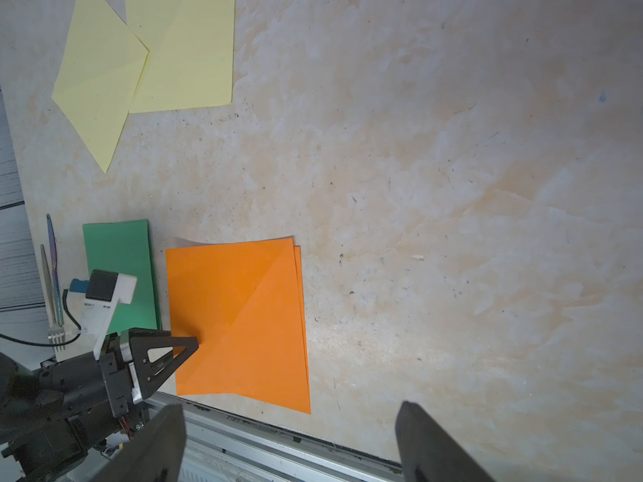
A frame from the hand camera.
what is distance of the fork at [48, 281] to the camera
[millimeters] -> 520
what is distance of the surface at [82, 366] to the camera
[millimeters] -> 255
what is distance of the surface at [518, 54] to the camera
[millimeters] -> 218
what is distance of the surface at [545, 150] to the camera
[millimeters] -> 218
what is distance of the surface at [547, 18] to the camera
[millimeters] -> 211
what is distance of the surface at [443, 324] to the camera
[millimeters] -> 253
